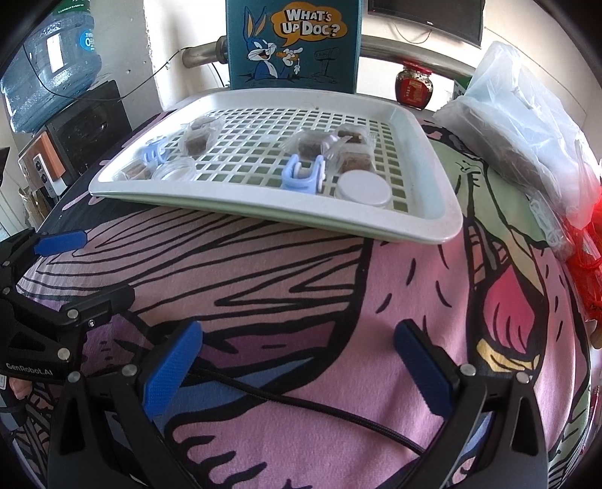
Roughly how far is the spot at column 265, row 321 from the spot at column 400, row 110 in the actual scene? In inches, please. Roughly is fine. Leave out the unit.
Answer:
11
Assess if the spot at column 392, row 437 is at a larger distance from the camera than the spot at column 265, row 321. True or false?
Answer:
False.
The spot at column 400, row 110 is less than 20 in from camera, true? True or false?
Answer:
True.
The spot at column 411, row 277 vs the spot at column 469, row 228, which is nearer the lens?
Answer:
spot at column 411, row 277
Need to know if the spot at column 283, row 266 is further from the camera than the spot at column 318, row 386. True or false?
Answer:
True.
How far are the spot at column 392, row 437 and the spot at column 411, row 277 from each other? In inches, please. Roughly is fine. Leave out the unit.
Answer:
4
